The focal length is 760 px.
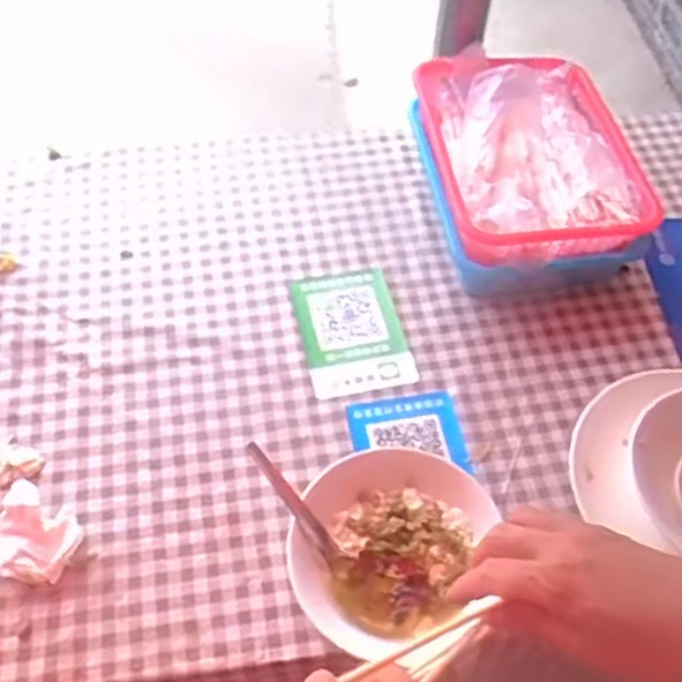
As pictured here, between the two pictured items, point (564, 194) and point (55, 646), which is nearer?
point (55, 646)

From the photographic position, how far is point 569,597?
0.38 metres

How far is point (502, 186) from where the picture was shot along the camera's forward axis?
0.76 m

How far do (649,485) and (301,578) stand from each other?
0.962 feet

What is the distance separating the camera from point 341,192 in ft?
2.84

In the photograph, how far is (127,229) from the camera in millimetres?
822

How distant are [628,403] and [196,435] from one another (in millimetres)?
391

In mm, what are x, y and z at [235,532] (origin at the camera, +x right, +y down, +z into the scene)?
(-87, 159, 636)

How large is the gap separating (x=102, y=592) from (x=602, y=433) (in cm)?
44.3

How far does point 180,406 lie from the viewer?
0.70 metres

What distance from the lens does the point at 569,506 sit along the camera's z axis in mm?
665

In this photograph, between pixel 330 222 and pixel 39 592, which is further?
pixel 330 222

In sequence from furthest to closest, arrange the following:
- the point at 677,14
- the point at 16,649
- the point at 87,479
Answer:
1. the point at 677,14
2. the point at 87,479
3. the point at 16,649

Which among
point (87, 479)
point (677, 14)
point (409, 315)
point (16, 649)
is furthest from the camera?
point (677, 14)

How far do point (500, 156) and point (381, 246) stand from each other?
0.15 m

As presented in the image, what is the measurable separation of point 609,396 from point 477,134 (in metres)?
0.29

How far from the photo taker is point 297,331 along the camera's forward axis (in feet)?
2.46

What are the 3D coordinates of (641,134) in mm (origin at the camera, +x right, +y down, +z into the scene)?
(381, -262, 966)

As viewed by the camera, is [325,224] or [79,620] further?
[325,224]

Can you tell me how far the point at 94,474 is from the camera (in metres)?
0.66

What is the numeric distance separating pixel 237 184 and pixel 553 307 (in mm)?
373

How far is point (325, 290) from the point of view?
0.79 m

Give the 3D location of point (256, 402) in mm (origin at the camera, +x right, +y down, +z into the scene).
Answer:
(-78, 56, 705)
